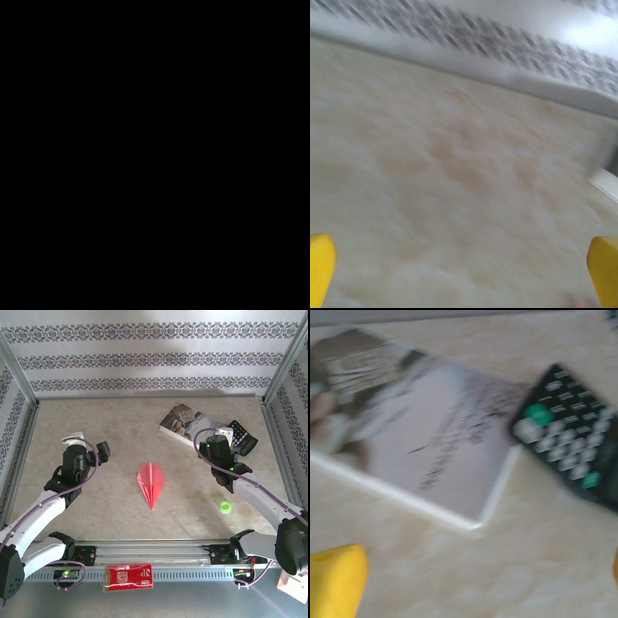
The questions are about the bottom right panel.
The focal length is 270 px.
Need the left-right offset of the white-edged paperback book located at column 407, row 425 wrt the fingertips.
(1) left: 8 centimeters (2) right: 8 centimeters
1
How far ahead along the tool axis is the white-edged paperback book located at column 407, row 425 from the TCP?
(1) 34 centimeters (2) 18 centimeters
2
